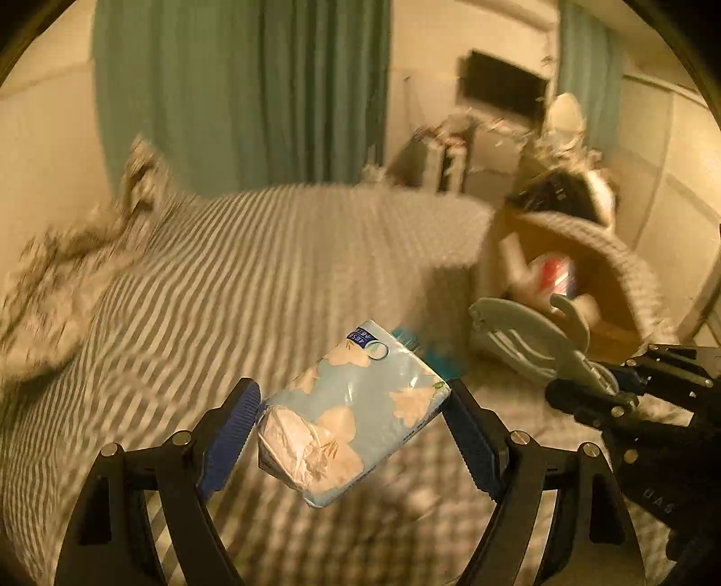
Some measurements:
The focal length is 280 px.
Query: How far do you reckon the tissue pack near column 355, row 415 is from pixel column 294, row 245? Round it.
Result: about 15 inches
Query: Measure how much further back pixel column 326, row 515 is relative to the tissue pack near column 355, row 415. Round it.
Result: about 3 inches
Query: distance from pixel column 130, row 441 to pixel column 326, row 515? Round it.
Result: about 7 inches
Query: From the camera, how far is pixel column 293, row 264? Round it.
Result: about 16 inches
